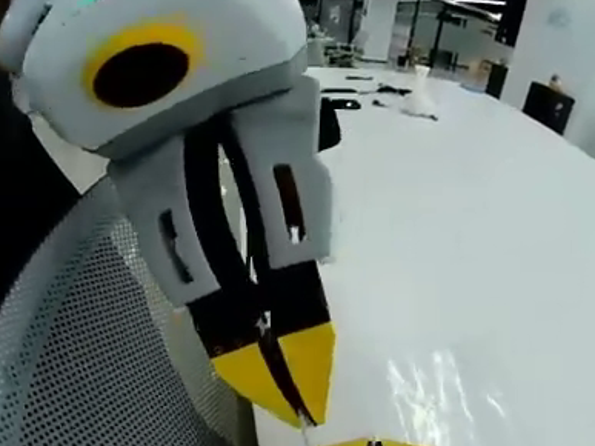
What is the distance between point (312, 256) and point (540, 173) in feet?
2.469

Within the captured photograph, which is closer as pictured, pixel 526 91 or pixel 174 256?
pixel 174 256

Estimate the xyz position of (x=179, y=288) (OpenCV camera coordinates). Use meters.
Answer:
(-0.045, 0.022, 0.113)

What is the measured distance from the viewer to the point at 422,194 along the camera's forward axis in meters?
0.467

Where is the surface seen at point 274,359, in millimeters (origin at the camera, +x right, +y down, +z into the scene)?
(-10, 51, 116)

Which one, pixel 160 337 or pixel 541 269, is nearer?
pixel 160 337

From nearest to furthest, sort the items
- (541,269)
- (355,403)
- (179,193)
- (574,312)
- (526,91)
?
(179,193) → (355,403) → (574,312) → (541,269) → (526,91)

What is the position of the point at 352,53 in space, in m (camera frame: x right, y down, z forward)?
(0.820, -3.156, 5.334)

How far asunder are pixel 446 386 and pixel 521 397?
0.075 meters

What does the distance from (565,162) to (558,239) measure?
54.5 centimetres

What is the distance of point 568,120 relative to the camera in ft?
6.160

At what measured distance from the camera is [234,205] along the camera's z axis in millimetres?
418

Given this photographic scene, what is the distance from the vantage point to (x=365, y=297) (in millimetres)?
302

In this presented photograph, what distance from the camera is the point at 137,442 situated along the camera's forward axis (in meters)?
0.147

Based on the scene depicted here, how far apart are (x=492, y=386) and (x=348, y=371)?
128mm

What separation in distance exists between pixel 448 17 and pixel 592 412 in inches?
266.10

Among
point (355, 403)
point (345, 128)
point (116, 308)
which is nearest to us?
point (116, 308)

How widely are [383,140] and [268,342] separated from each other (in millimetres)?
601

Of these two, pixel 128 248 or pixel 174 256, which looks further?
pixel 128 248

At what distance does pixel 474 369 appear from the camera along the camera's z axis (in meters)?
0.228

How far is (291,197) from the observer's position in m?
0.110

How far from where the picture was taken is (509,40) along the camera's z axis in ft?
8.066

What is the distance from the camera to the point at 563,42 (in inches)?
68.68
